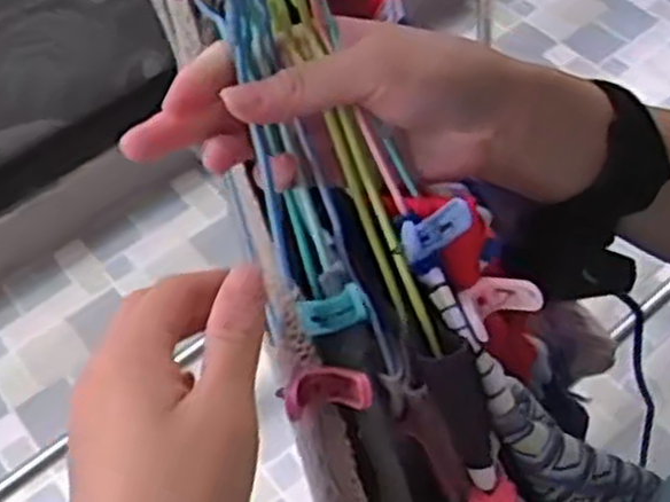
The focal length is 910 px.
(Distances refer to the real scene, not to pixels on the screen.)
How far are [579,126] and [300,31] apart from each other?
0.408 feet

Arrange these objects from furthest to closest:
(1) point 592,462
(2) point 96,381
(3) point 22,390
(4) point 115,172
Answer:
(4) point 115,172 > (3) point 22,390 > (1) point 592,462 > (2) point 96,381

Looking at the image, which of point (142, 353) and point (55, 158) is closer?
point (142, 353)

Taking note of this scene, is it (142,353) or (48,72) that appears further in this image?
(48,72)

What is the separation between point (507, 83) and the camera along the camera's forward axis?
1.190ft

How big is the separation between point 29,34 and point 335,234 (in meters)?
1.444

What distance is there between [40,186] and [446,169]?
157.2cm

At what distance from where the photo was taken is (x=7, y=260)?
1.830 m

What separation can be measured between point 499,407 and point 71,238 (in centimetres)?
164.9

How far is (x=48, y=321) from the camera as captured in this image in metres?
1.756

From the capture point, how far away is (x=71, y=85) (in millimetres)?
1737

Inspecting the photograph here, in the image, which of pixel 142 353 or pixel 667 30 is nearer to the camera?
pixel 142 353

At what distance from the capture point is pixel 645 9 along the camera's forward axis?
2120 mm

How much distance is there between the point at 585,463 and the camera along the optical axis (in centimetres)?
38.6

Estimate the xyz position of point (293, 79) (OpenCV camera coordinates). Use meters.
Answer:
(-0.016, -0.065, 0.346)

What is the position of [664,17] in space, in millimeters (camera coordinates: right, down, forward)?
(760, -538, 2095)

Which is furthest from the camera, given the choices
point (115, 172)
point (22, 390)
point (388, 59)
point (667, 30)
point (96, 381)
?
point (667, 30)

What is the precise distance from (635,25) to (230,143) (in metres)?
1.922

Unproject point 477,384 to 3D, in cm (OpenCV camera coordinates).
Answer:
(5.4, 5.1, 34.7)

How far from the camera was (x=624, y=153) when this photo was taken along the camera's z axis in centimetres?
39.8

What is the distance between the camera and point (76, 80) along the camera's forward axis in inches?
68.33

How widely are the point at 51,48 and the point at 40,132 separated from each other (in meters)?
0.175

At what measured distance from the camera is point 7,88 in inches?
66.37
